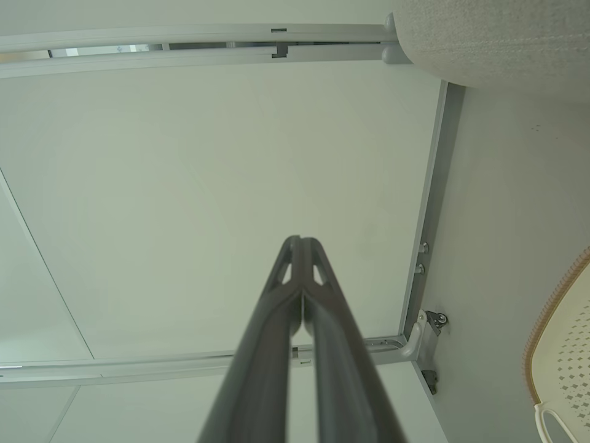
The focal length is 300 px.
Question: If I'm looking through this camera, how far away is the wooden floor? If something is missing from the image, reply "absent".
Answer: absent

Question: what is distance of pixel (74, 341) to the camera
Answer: Approximately 41.8 inches.

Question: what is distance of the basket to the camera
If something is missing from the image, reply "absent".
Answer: Around 16.0 inches.

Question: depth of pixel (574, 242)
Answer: 20.2 inches or so.

